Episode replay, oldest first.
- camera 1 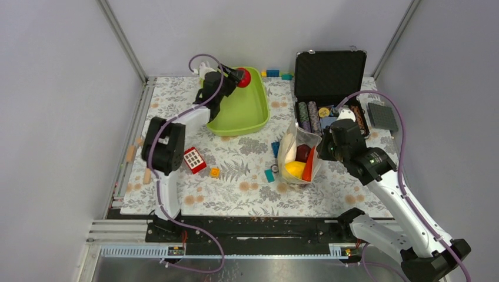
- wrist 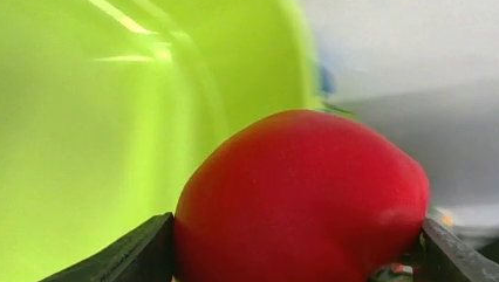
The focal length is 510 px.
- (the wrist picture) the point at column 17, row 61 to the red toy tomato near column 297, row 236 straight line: 7.0 in
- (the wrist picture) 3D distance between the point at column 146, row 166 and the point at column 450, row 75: 9.7 in
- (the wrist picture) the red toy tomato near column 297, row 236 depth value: 4.6 in
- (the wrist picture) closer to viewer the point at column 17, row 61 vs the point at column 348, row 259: The point at column 348, row 259
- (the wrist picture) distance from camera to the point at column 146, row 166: 11.3 in
